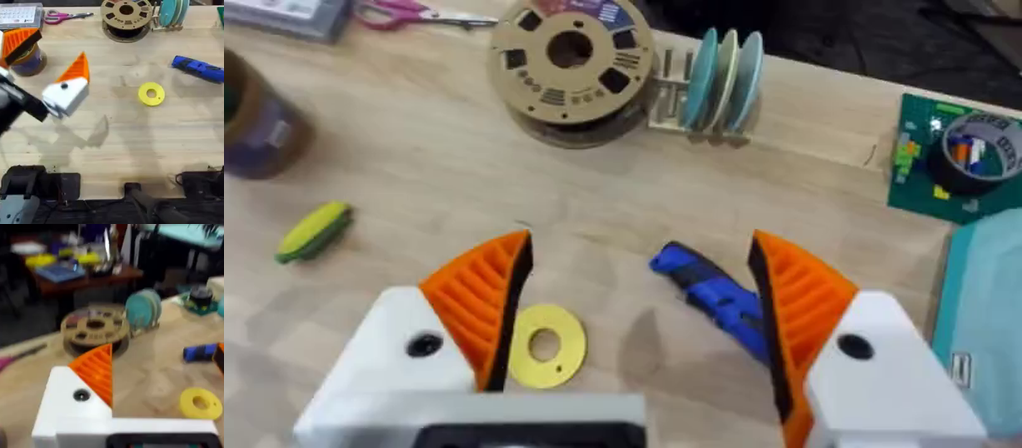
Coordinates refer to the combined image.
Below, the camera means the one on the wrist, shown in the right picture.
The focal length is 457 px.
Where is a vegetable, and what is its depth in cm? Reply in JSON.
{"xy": [315, 233], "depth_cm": 52.4}
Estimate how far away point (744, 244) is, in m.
0.535
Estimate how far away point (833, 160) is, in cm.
56.6
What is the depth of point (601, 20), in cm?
55.6
